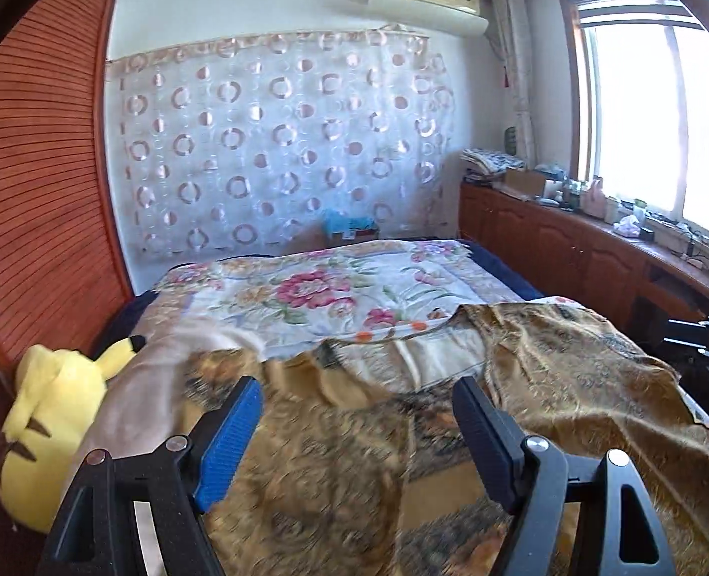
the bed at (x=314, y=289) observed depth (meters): 1.1
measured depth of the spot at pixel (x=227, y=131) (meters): 1.6
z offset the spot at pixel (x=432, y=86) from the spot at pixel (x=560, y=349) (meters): 1.4
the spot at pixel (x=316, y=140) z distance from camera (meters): 1.8
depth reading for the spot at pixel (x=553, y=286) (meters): 1.4
